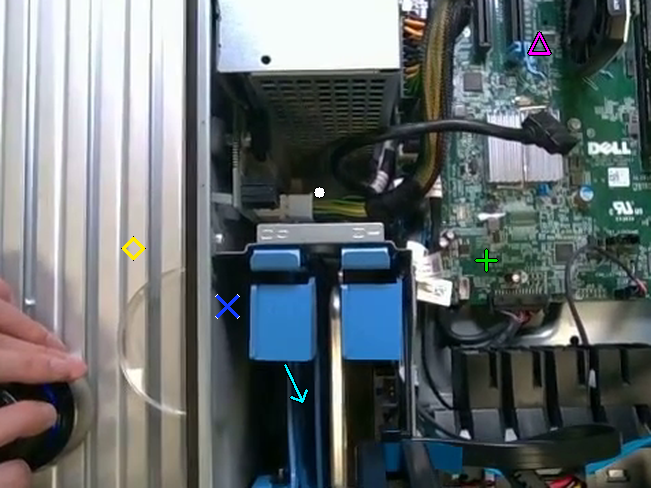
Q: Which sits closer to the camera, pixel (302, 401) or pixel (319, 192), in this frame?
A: pixel (302, 401)
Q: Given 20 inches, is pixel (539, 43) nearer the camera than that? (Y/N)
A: Y
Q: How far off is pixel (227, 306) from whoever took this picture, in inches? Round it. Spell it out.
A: eight inches
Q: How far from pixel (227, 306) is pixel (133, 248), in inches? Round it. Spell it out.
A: seven inches
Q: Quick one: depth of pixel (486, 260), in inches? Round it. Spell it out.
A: thirteen inches
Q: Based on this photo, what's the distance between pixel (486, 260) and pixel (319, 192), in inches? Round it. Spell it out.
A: four inches
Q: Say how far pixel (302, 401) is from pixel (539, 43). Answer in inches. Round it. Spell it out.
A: ten inches
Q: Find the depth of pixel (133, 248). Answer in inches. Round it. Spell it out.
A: fourteen inches
